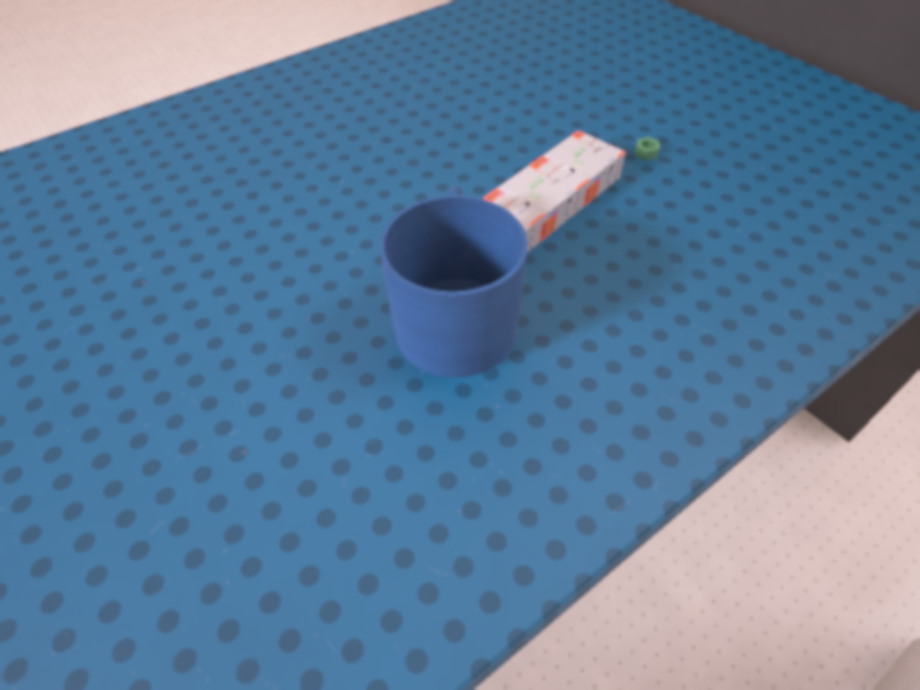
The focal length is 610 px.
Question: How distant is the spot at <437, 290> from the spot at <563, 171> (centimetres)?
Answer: ~15.3 centimeters

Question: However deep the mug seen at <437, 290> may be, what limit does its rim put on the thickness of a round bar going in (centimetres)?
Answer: ~8.3 centimeters

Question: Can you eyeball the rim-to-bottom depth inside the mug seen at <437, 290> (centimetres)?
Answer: ~7.3 centimeters

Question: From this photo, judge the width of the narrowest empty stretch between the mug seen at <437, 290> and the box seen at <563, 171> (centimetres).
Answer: ~2.1 centimeters

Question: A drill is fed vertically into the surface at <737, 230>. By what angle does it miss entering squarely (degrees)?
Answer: ~0°

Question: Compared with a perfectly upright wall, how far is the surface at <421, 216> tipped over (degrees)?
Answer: ~1°

